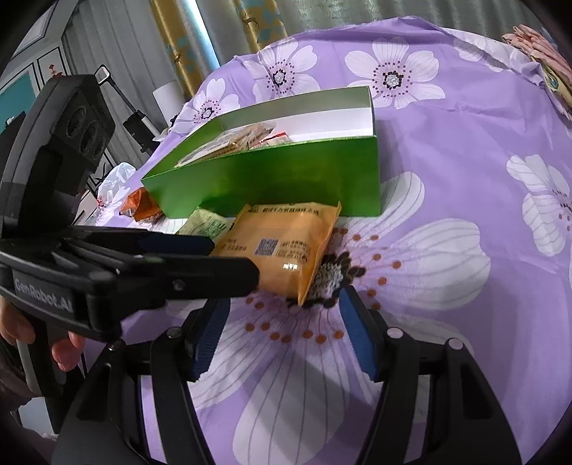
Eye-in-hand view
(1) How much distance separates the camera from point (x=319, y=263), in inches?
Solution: 5.5 inches
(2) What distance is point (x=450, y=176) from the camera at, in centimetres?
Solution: 17.0 centimetres
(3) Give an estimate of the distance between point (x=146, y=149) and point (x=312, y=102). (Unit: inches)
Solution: 54.5 inches
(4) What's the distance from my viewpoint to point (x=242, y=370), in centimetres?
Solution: 11.1 centimetres
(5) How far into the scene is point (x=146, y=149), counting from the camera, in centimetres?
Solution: 117.8 centimetres
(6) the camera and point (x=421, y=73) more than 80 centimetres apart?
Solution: No
